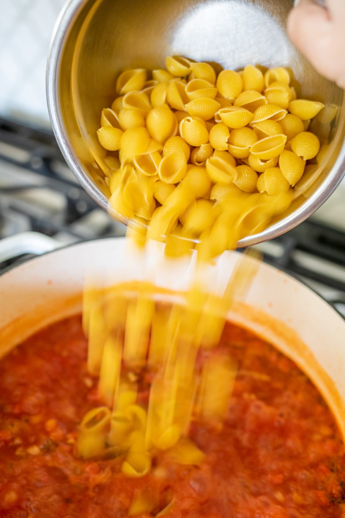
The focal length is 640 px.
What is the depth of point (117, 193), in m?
0.437
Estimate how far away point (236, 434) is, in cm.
50.0
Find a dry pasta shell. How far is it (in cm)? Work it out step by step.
Pixel: (161, 123)
Edges: (159, 106), (163, 142)
Apparent size = √((163 − 159)² + (142 − 106)²) = 36 px
Physical size ≈ 2.5 cm
Depth = focal length × physical size / apparent size = 640 × 2.5 / 36 = 44.4 cm
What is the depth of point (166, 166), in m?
0.439
